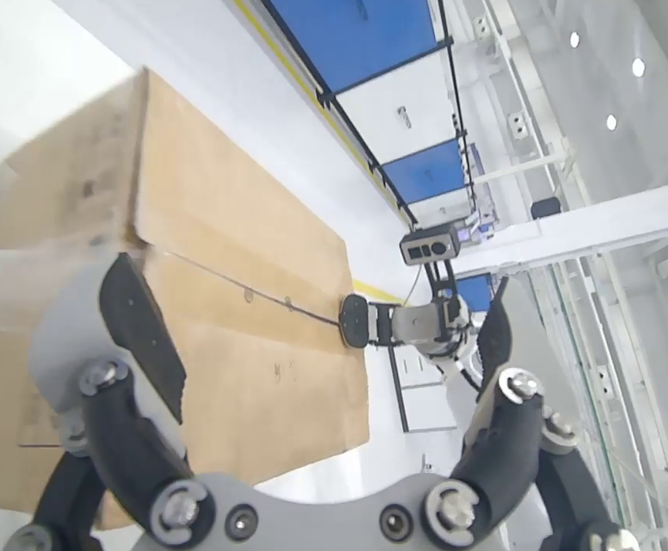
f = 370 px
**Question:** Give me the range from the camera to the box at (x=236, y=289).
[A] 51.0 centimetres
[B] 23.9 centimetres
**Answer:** B

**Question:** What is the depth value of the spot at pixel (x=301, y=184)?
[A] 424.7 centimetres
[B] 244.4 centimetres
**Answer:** B

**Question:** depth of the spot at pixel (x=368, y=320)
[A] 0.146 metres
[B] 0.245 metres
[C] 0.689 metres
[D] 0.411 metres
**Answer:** D

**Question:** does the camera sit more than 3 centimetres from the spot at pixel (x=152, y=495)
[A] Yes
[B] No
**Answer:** A

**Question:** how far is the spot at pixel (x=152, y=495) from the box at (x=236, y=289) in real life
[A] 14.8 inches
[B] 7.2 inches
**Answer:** B

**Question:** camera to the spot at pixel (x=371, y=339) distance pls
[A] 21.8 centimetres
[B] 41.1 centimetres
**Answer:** B

